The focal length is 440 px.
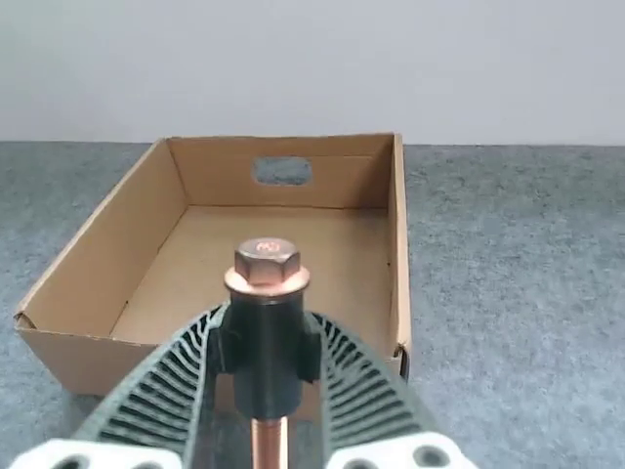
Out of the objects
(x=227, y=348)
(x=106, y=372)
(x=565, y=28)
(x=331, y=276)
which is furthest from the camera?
(x=565, y=28)

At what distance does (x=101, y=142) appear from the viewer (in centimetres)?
50.3

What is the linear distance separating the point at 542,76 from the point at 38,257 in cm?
46.1

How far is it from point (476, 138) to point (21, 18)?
474 mm

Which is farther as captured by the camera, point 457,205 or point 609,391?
point 457,205

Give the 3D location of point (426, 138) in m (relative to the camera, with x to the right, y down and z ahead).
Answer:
(0.112, -0.101, 0.460)

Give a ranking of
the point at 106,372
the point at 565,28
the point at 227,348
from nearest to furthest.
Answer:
the point at 227,348, the point at 106,372, the point at 565,28

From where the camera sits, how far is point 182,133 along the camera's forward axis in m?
0.50

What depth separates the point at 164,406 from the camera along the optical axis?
8.5cm

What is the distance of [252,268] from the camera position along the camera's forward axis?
10.6cm

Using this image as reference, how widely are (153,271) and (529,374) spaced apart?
257 mm

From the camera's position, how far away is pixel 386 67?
0.42 metres

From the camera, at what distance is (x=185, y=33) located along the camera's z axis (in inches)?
16.94

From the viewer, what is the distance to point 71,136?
0.52m

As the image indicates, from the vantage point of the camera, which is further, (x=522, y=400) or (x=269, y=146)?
(x=269, y=146)

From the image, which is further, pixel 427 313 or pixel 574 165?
pixel 574 165

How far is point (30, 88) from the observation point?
1.602 feet

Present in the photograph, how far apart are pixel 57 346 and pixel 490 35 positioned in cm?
40.9

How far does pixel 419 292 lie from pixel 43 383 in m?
0.23

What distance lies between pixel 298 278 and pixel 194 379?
1.31 inches

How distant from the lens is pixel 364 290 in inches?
11.74

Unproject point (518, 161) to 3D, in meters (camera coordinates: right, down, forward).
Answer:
(0.190, -0.070, 0.422)

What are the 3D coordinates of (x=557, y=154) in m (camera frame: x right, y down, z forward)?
(0.229, -0.077, 0.426)
